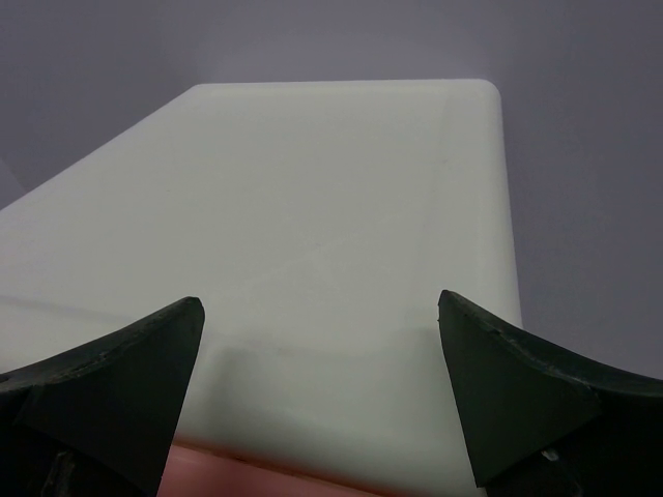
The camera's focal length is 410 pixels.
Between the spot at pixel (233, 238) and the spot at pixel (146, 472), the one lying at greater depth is the spot at pixel (233, 238).
